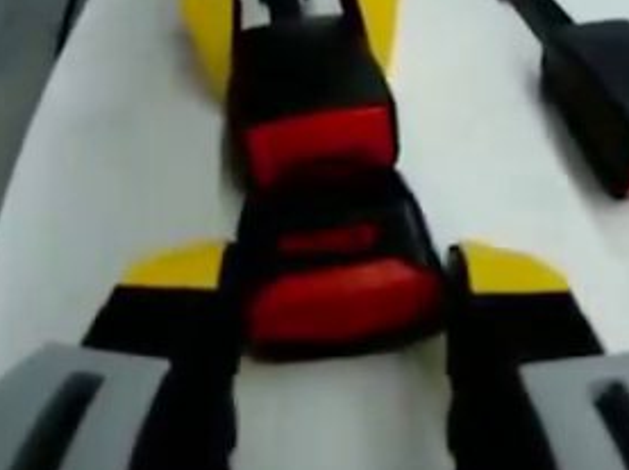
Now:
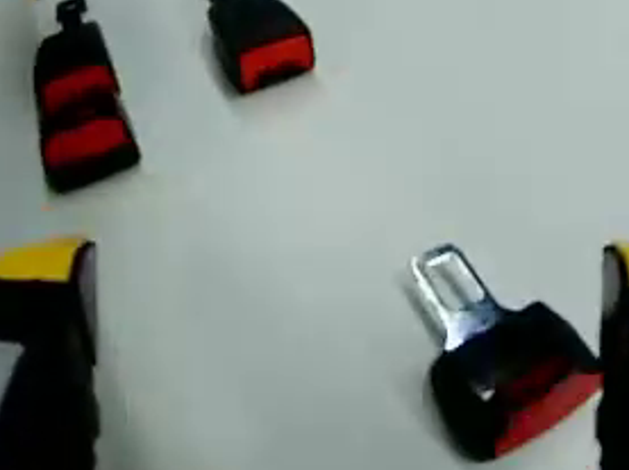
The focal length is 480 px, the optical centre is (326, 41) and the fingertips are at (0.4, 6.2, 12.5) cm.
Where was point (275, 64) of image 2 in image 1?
out of view
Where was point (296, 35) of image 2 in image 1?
out of view
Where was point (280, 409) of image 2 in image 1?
out of view
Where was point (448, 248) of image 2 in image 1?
out of view
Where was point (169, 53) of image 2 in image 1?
[467, 93]
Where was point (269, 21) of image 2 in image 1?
out of view
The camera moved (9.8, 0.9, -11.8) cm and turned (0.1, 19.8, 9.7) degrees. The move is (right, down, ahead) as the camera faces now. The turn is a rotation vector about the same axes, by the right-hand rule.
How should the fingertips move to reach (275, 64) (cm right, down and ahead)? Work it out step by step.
Match in image 1: out of view, so can't triangulate
Depth by eye ≈ 26.6 cm
Right of the camera = (x - centre x) · depth / focal length = (275 - 326) · 26.6 / 480 = -2.8 cm
Down from the camera = (y - centre y) · depth / focal length = (64 - 41) · 26.6 / 480 = 1.3 cm
Offset = (right, down, depth) - fingertips = (-2.8, 1.3, 26.6) - (0.4, 6.2, 12.5) = (-3.2, -4.9, 14.1) cm
Would the fingertips close on that exact spot? no
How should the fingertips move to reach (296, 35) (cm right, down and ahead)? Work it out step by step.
Match in image 1: out of view, so can't triangulate
Depth by eye ≈ 26.5 cm
Right of the camera = (x - centre x) · depth / focal length = (296 - 326) · 26.5 / 480 = -1.7 cm
Down from the camera = (y - centre y) · depth / focal length = (35 - 41) · 26.5 / 480 = -0.3 cm
Offset = (right, down, depth) - fingertips = (-1.7, -0.3, 26.5) - (0.4, 6.2, 12.5) = (-2.1, -6.5, 14.0) cm
Would the fingertips close on that exact spot? no
